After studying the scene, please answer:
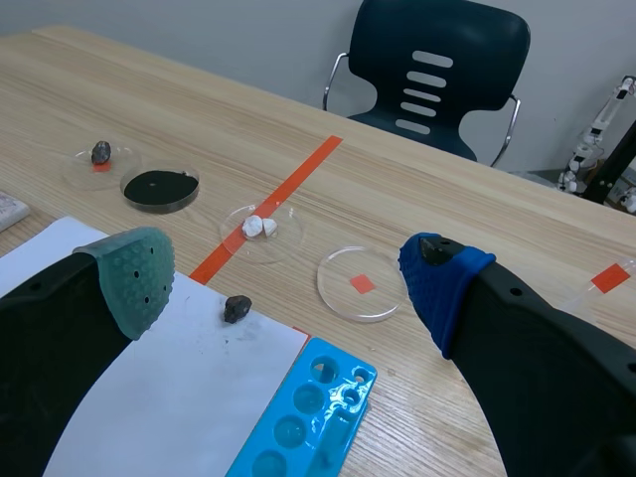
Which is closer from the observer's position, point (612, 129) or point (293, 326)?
point (293, 326)

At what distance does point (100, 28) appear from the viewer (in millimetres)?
1213

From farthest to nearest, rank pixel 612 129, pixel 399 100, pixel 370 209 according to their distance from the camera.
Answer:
pixel 612 129 → pixel 399 100 → pixel 370 209

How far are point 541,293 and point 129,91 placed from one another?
0.65 m

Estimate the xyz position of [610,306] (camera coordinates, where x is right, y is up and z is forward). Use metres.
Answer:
(0.309, -0.076, 0.414)

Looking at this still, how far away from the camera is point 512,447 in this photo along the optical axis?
0.09 meters

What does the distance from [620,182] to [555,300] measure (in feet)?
5.24

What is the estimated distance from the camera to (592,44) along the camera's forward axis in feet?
4.38

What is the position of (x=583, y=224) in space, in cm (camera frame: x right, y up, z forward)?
(34.2, 1.6, 50.7)

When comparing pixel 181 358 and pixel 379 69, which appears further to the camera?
pixel 379 69

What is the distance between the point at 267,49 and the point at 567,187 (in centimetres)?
136.9

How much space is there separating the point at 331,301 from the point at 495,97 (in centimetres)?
89.5

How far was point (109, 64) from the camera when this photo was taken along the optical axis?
2.221 ft

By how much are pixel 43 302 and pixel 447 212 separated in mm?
469

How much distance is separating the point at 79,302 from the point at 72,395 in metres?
0.02

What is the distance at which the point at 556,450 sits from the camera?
73 mm

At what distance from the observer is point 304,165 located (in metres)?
0.53

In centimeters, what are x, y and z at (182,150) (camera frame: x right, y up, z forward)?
(-19.2, 11.7, 52.5)

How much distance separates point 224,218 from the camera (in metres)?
0.44

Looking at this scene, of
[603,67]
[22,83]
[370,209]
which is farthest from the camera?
[603,67]

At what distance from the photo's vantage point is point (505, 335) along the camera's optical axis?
8.5cm

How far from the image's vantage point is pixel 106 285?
9.8 centimetres

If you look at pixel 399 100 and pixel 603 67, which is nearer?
pixel 399 100
